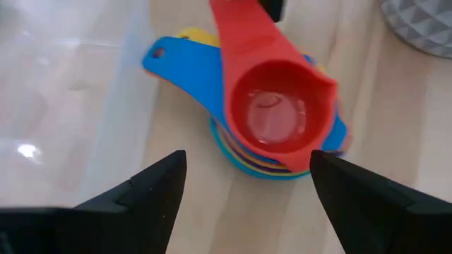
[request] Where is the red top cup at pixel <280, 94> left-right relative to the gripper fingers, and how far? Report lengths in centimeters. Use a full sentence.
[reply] The sideways correction needed to align the end effector with the red top cup at pixel <280, 94> is 2.5 centimeters right.
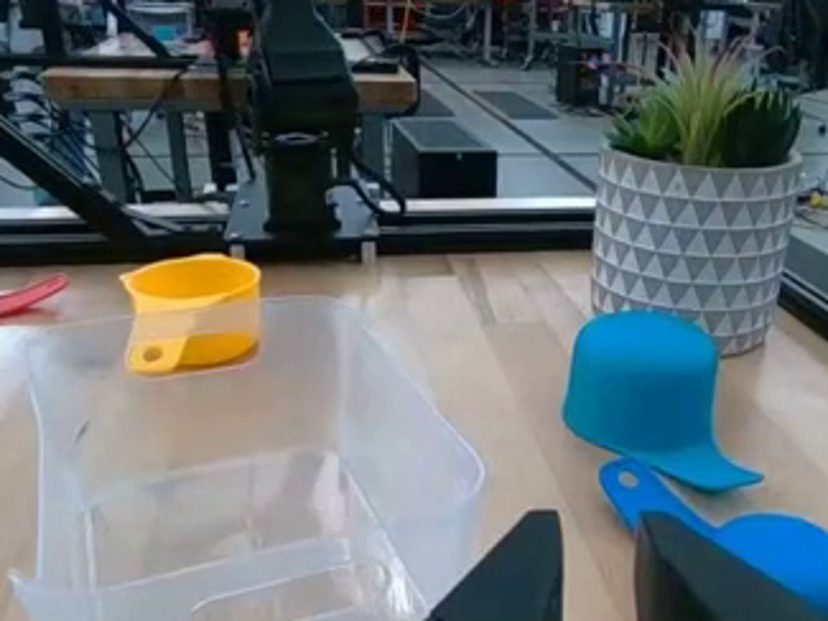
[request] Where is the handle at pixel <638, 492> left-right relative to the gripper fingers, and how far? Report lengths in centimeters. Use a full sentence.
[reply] The sideways correction needed to align the end effector with the handle at pixel <638, 492> is 4.6 centimeters right.
